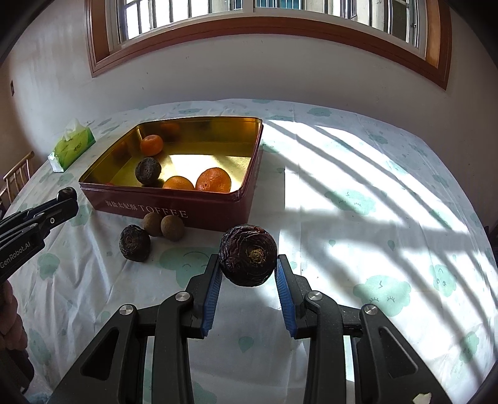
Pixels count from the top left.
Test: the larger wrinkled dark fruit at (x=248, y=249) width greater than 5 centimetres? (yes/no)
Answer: no
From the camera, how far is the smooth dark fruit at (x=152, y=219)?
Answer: 17.5 centimetres
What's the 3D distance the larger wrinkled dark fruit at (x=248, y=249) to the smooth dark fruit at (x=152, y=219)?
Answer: 11.7 centimetres
